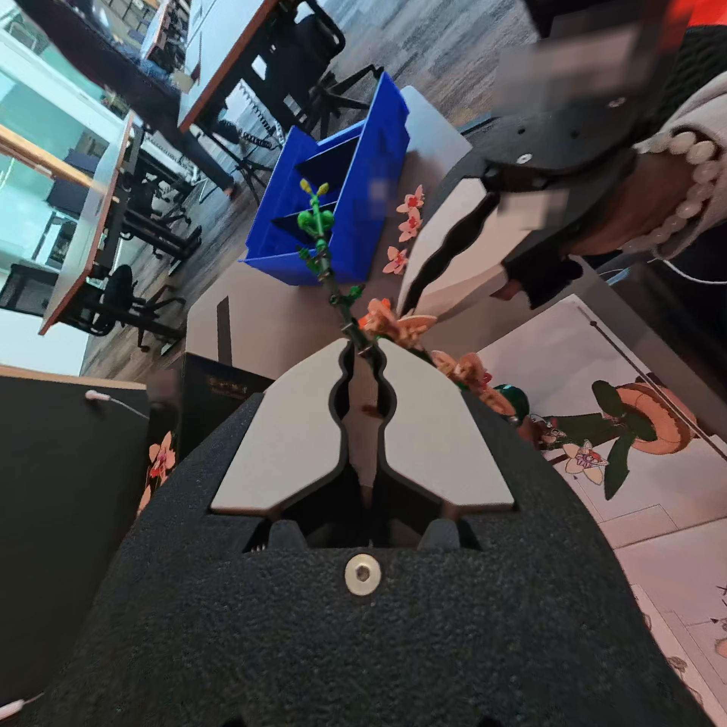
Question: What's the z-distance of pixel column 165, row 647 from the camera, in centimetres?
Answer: about 4.3 cm

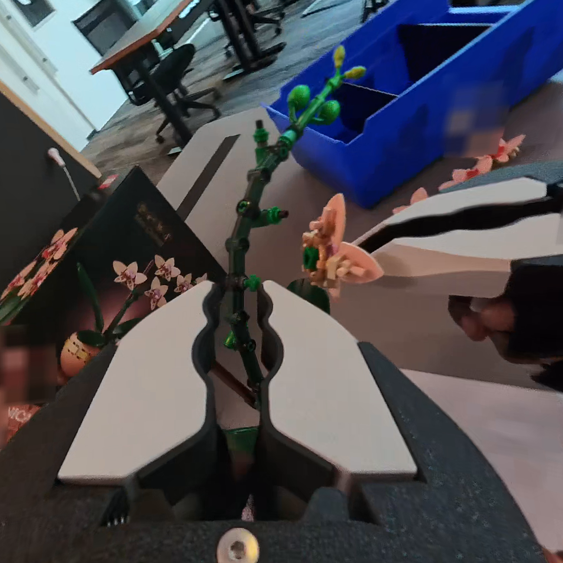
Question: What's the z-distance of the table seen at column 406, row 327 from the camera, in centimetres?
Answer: about 32.8 cm

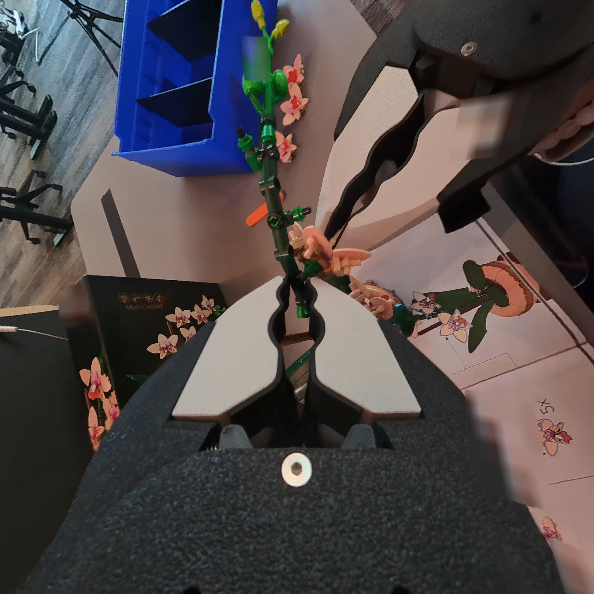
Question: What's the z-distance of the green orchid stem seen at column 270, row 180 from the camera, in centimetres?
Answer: about 11.5 cm

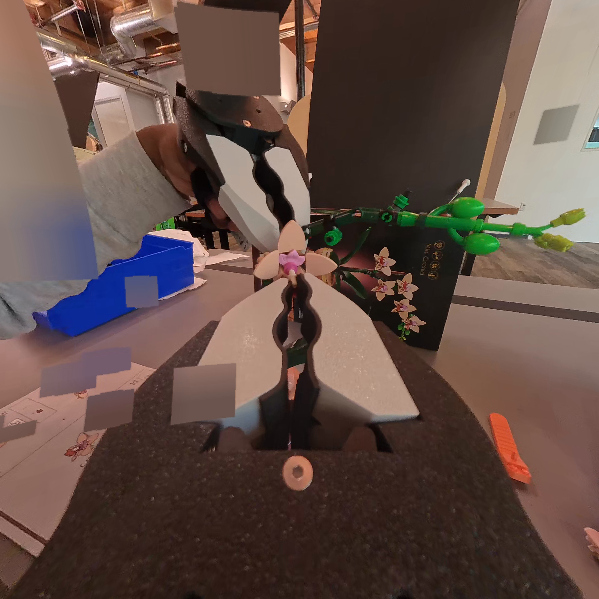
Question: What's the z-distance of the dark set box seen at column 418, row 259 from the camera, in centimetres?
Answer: about 33.2 cm

